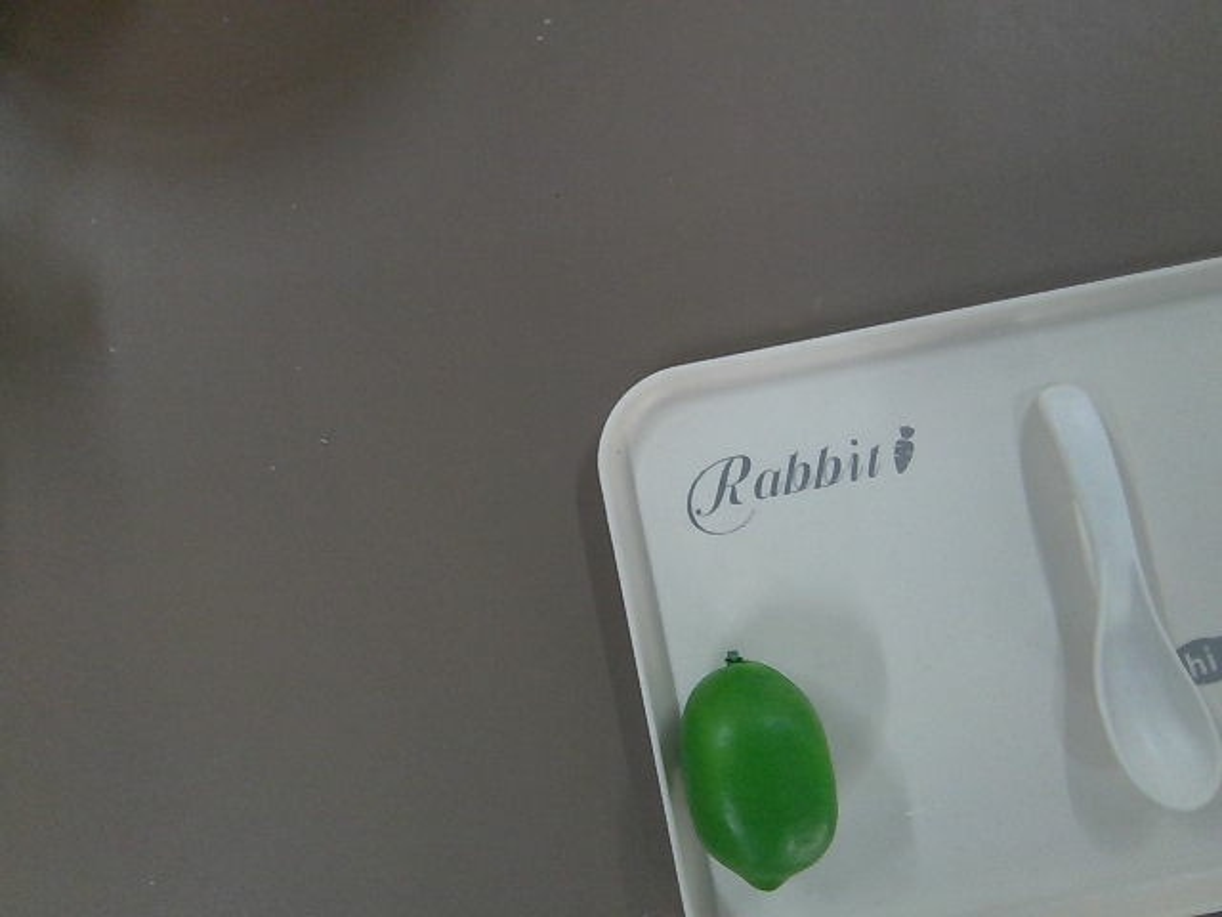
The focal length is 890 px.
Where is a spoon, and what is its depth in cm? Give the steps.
Position in the image: (1159, 726)
Endpoints: (1038, 400), (1191, 809)
Size in pixels = √((1191 − 1038)² + (809 − 400)²) = 437 px
True size ≈ 15.0 cm
Depth = focal length × true size ÷ size in pixels = 890 × 15.0 ÷ 437 = 30.5 cm
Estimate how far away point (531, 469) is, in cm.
33.2
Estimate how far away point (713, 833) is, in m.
0.283
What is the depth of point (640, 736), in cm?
32.2
